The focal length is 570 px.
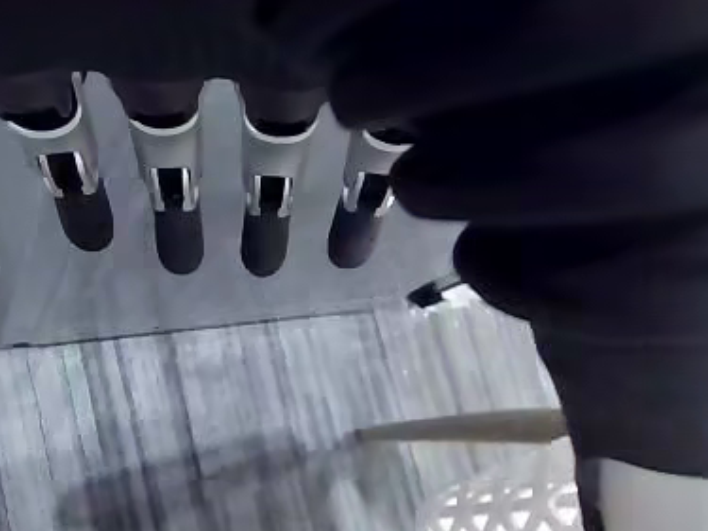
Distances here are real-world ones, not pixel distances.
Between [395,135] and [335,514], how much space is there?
0.637 m

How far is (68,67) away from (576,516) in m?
0.211

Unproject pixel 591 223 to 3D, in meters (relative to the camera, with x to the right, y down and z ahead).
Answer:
(0.023, -0.004, 0.061)

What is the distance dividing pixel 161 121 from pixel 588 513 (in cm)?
11.7

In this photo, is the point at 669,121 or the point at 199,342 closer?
the point at 669,121

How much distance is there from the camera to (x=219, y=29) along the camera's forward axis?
2.81 inches

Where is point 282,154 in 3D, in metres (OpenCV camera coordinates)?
(-0.018, -0.026, 0.142)

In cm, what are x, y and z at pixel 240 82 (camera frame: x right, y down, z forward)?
(-1.6, -2.5, 8.1)

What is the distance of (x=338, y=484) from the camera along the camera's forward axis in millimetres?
682

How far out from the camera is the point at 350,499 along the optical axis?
2.239ft

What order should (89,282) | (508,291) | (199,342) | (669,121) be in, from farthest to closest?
(199,342), (89,282), (508,291), (669,121)

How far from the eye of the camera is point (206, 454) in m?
0.606

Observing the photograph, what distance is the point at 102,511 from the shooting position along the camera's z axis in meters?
0.527

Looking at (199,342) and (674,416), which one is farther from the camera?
(199,342)

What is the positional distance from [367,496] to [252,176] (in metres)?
0.631

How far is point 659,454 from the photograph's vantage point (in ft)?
0.232

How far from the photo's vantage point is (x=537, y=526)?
0.701 ft

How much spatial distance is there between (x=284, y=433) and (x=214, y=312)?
0.170 metres

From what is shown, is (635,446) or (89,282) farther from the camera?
(89,282)

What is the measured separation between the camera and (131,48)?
0.078 metres

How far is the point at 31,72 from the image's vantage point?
8.6cm

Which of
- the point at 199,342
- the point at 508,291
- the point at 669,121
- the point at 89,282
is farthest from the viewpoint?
the point at 199,342

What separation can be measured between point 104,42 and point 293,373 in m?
0.650
